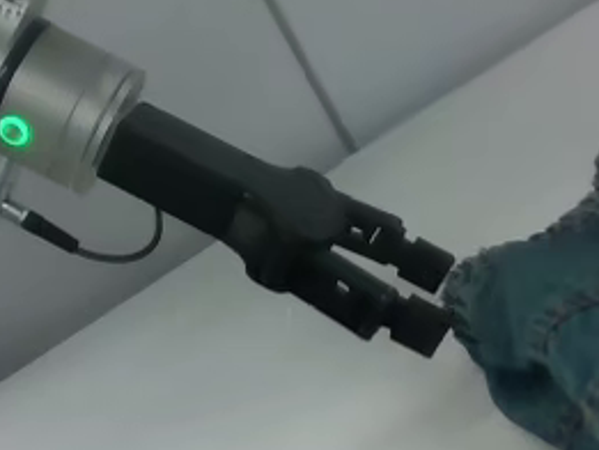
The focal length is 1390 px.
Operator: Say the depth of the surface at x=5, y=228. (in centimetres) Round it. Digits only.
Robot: 86
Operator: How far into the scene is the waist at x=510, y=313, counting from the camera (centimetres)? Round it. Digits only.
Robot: 54
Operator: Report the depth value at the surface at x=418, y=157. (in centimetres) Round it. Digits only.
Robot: 85
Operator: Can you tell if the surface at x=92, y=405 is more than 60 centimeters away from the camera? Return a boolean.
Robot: true
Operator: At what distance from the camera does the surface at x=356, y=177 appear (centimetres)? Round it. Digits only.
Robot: 87
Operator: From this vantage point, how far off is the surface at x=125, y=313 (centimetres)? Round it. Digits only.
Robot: 87
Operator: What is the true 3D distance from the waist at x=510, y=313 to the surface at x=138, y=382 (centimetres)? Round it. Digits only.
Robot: 29
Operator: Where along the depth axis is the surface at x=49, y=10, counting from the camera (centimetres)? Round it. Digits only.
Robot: 81
